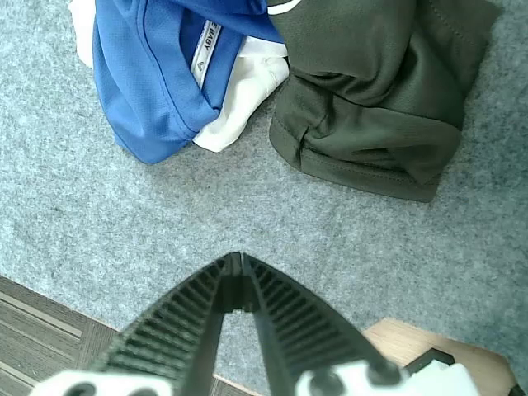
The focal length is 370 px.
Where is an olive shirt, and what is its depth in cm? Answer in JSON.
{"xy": [371, 91], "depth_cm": 21.0}
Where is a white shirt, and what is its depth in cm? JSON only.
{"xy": [240, 91], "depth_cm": 23.4}
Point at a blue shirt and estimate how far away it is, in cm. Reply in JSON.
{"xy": [153, 74], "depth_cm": 22.1}
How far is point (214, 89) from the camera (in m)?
0.225
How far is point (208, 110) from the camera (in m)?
0.224
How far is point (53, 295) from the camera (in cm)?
31.0
